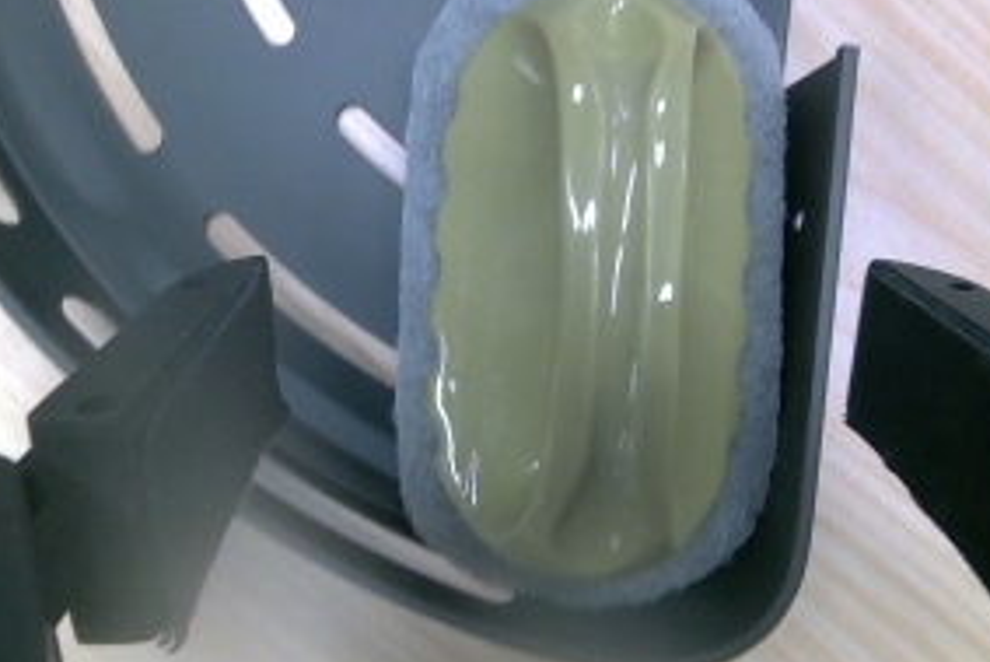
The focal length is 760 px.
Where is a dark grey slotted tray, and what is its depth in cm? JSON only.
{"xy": [257, 159], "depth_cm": 18.1}
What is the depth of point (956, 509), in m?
0.08
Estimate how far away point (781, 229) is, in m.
0.16
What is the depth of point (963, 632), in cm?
18.2
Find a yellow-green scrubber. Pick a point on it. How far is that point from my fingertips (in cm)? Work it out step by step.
Where the fingertips would meet: at (555, 296), depth ~ 11.2 cm
Yellow-green scrubber: at (585, 408), depth ~ 13.6 cm
Forward = object depth - fingertip depth = 13.6 - 11.2 = 2.4 cm
Right of the fingertips ~ 0.7 cm
Down from the fingertips ~ 2.1 cm
Total distance = sqrt(forward**2 + right**2 + down**2) = sqrt(2.4**2 + 0.7**2 + 2.1**2) = 3.3 cm
